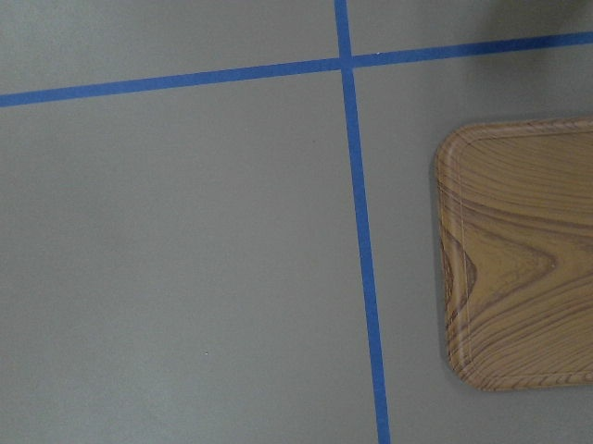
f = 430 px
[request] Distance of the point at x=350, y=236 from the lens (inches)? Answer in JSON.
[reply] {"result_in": 14.1}
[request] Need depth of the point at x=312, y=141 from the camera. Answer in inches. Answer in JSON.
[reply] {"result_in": 14.0}
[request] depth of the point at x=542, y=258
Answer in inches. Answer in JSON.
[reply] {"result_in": 13.4}
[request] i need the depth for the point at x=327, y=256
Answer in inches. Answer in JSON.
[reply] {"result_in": 14.1}
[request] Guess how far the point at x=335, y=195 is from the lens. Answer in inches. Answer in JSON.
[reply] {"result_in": 14.1}
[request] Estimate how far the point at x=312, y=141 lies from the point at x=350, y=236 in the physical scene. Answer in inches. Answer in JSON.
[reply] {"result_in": 3.4}
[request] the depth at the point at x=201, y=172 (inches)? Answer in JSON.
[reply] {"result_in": 14.1}
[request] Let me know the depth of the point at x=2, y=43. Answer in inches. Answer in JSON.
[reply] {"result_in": 14.1}
